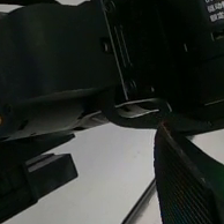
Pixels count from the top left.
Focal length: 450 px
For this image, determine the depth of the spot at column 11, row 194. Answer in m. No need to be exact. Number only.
0.30
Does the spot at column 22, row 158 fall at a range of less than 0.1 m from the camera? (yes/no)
No
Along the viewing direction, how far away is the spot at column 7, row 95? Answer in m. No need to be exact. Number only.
0.17
